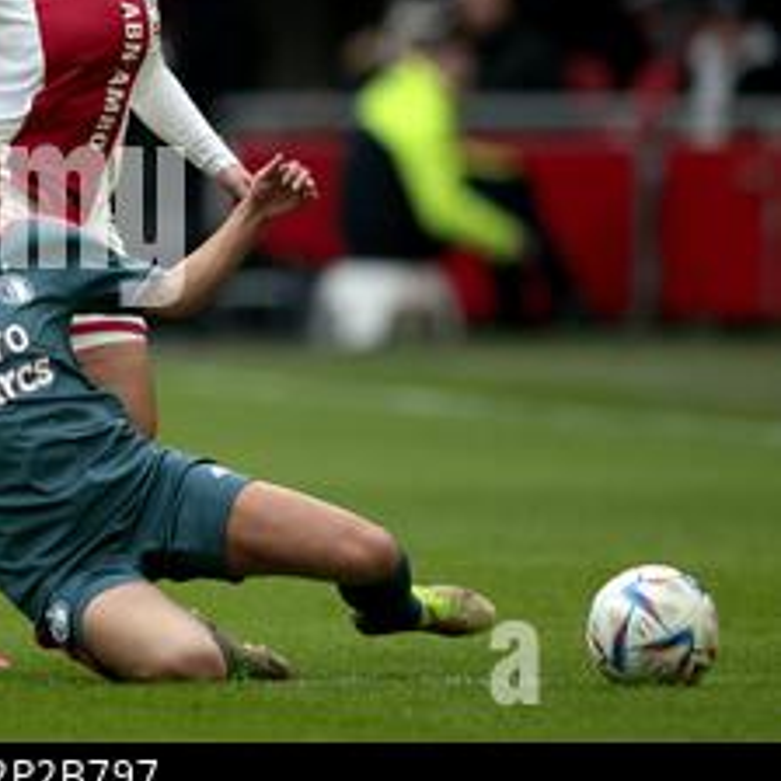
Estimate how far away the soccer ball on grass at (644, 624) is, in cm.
981.2
